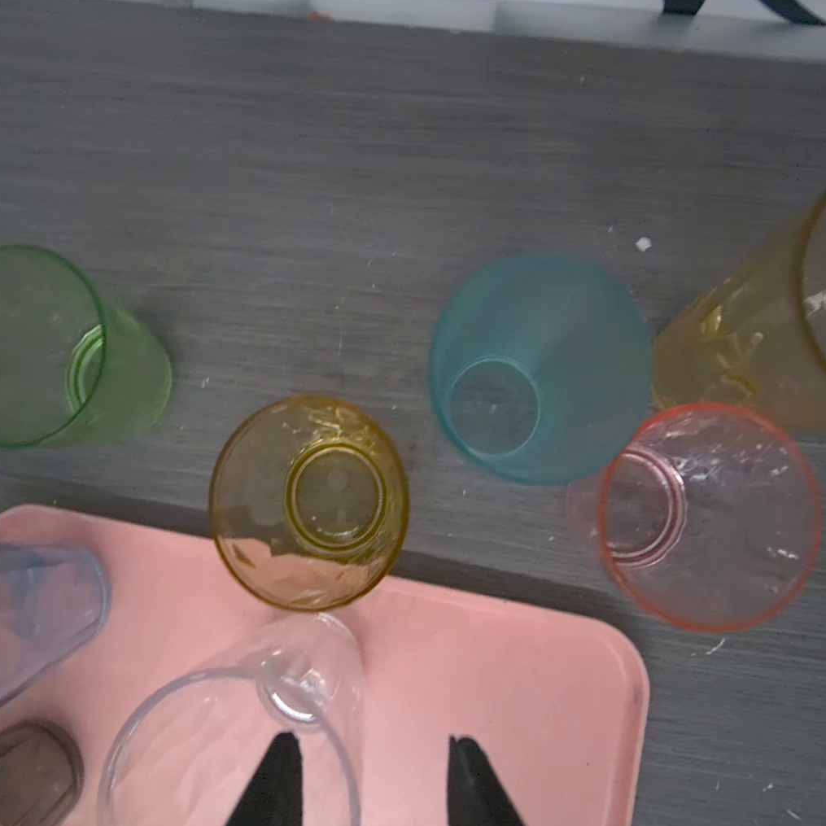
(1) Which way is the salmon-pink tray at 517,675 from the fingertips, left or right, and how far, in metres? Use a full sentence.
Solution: Measured left/right from the fingertips, the salmon-pink tray at 517,675 sits 0.078 m right.
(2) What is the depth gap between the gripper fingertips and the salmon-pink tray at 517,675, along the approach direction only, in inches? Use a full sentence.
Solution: Measured along the approach axis, the fingertips are short of the salmon-pink tray at 517,675 by 6.0 in.
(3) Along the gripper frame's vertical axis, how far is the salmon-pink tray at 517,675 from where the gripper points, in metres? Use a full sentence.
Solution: The up/down move of the end effector in its own frame that lines it up with the salmon-pink tray at 517,675 is 0.151 m down.
